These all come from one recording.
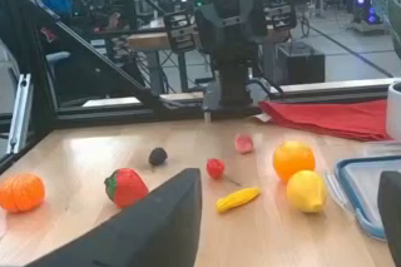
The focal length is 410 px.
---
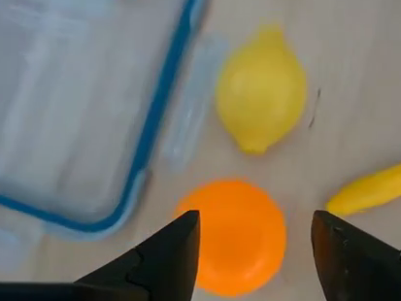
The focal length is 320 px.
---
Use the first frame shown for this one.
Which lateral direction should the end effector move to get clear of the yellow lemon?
left
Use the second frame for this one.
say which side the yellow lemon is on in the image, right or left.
right
